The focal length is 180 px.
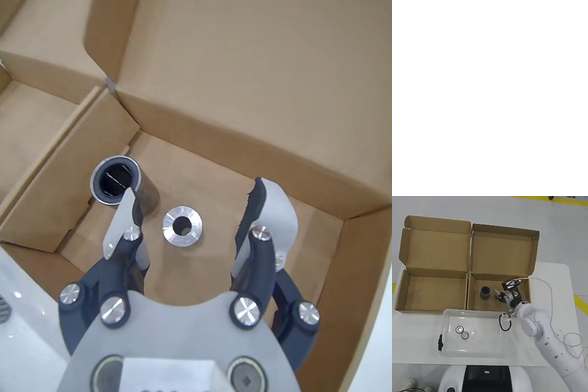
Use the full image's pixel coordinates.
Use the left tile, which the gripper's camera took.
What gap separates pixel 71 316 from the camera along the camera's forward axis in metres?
0.063

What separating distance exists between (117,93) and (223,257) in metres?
0.225

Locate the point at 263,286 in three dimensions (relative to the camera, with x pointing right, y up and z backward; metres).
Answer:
(0.025, -0.034, -0.068)

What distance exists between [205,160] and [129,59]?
0.142 meters

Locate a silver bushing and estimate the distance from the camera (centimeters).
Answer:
(182, 226), 21.2 centimeters

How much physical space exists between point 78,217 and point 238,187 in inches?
8.19

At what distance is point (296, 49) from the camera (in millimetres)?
131

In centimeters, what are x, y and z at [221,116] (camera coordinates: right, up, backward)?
(2.3, 7.5, -16.2)

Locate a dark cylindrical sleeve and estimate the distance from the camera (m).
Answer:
[120, 181], 0.183 m

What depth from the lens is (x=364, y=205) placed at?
156 millimetres

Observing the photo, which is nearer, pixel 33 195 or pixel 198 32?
pixel 198 32

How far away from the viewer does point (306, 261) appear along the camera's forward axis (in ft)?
0.632

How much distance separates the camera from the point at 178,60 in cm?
16.3

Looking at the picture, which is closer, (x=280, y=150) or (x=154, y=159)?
(x=280, y=150)

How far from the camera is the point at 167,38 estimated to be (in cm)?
16.0

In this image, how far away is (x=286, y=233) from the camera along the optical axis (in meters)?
0.089

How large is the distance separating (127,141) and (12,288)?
251 millimetres

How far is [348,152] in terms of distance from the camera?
139 mm

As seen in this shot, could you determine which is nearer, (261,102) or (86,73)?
(261,102)
